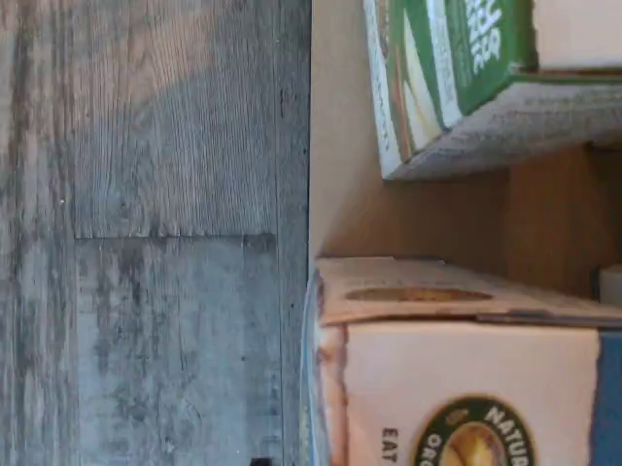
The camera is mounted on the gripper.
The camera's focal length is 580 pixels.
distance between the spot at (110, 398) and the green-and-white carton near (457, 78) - 337mm
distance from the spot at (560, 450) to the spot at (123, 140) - 345mm
